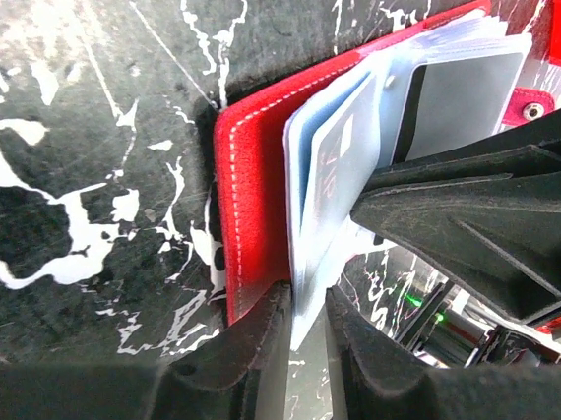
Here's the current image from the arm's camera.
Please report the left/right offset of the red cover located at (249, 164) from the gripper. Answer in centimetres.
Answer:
Left: 1.4 cm
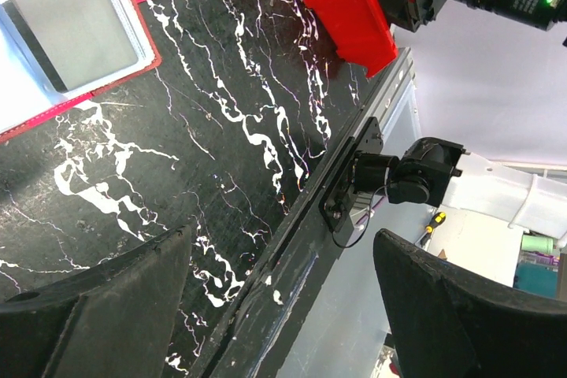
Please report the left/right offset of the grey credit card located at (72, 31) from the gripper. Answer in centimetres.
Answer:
Left: 12.0 cm
